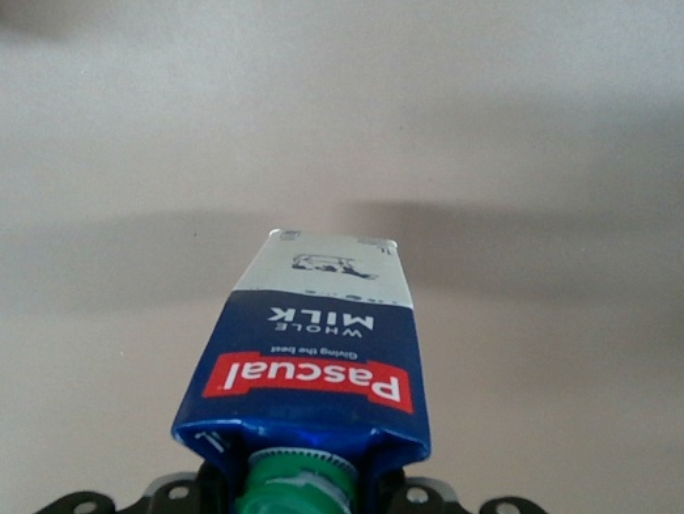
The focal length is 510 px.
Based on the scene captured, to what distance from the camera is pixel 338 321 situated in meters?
0.160

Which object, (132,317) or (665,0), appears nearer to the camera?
(665,0)

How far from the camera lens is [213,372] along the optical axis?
0.437 ft

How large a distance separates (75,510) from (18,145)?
1.447ft

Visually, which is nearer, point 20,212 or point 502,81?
point 502,81

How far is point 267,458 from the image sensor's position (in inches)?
4.74

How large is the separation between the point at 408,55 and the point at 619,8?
16.4cm

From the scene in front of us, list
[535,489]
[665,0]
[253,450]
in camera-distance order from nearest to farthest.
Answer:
[253,450] < [665,0] < [535,489]

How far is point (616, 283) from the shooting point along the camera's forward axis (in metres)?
0.472

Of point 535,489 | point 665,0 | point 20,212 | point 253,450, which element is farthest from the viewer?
point 535,489

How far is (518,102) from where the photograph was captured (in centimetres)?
42.4

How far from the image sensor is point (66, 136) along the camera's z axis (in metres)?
0.444

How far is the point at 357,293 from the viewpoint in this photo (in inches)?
7.05

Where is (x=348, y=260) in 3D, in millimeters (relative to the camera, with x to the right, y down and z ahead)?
(3, 2, 205)

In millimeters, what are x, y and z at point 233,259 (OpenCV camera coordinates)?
(-102, 3, 477)

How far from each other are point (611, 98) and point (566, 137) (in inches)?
1.75

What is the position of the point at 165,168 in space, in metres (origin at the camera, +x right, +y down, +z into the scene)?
(-0.156, -0.078, 0.451)

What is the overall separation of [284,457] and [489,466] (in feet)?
1.630

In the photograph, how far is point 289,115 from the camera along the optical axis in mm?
433

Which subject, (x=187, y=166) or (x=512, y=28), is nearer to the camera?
(x=512, y=28)

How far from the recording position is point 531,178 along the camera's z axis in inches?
17.46

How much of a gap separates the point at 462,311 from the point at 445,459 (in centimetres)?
17.9
